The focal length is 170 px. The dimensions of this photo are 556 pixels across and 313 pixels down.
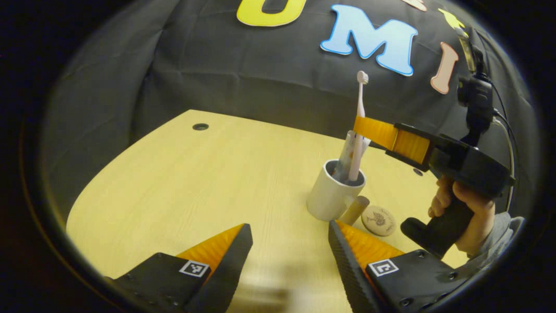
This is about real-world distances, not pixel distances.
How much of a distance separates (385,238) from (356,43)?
71.9 cm

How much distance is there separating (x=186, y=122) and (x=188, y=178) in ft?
1.173

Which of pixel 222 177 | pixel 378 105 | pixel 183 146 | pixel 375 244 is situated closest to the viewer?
pixel 375 244

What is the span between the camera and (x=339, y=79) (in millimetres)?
547

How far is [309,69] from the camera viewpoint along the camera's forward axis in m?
0.538

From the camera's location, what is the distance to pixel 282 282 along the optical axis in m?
0.184

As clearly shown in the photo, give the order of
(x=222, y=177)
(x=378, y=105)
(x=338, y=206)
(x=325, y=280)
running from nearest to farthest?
(x=325, y=280)
(x=338, y=206)
(x=222, y=177)
(x=378, y=105)

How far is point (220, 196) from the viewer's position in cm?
32.0

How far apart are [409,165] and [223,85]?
0.949m

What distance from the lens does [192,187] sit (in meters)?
0.323

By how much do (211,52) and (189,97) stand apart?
0.850ft

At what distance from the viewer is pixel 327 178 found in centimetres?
26.7

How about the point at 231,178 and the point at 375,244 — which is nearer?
the point at 375,244

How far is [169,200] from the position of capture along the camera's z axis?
27.7 centimetres

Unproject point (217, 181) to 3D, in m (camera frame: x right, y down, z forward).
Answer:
(-0.137, 0.063, 0.355)

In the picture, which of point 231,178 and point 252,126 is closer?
point 231,178

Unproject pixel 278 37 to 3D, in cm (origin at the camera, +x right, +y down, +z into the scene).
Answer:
(-1.1, -50.0, 47.1)

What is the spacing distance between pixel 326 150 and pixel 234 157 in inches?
12.85

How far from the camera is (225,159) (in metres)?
0.432

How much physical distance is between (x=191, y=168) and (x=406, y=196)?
0.651 m

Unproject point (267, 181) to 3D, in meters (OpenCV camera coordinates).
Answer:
(-0.025, 0.067, 0.388)

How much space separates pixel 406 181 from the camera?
50.4 cm

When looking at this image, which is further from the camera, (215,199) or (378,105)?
(378,105)
